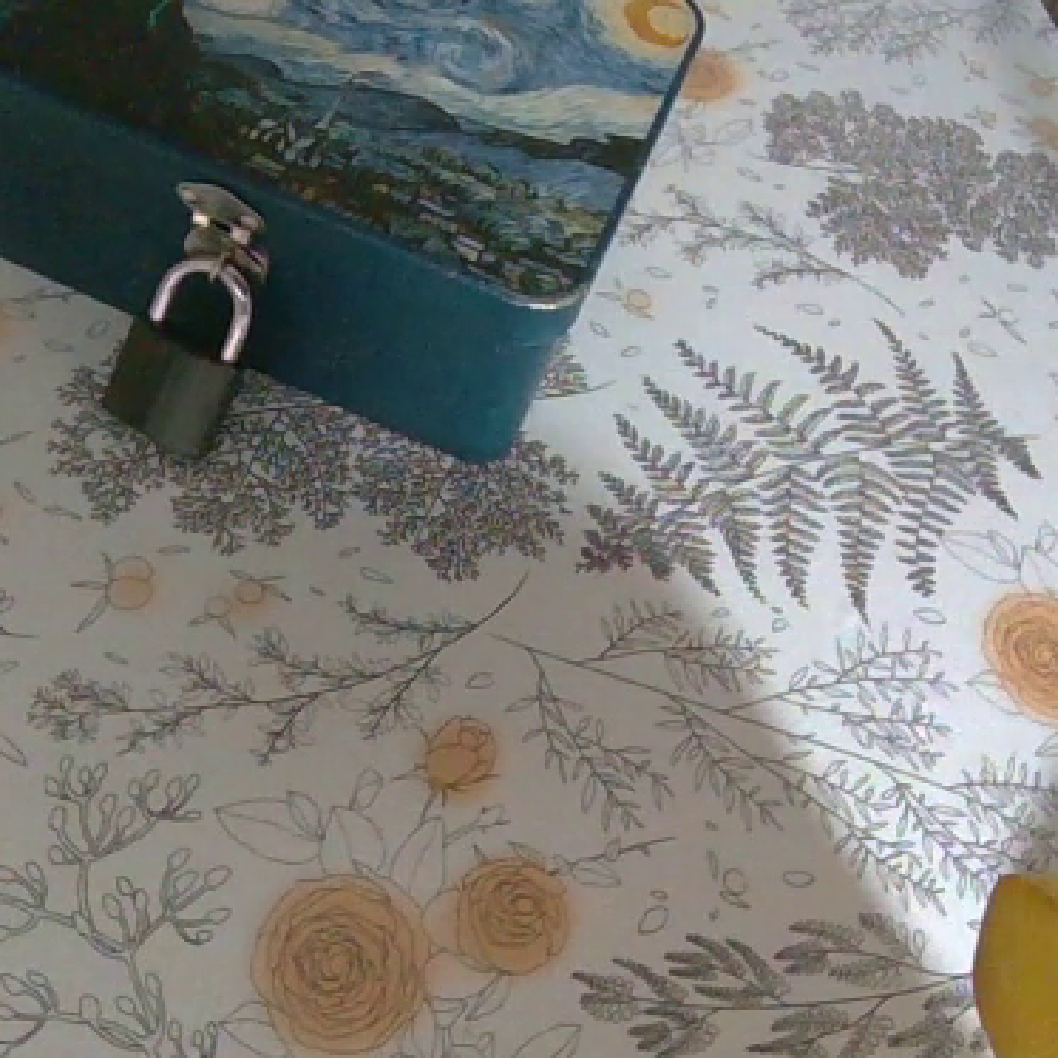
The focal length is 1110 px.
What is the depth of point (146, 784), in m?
0.260
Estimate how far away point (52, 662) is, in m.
0.271
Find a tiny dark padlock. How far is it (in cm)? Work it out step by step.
Location: (171, 392)
Edge pixels: (152, 304), (245, 339)
Apparent span = √((245 - 152)² + (339 - 304)²) = 99 px
Real span ≈ 2.7 cm
Depth = focal length · real span / apparent span = 1110 · 2.7 / 99 = 30.3 cm
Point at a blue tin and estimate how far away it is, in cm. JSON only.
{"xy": [424, 83], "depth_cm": 27.8}
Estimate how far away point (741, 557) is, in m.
0.314
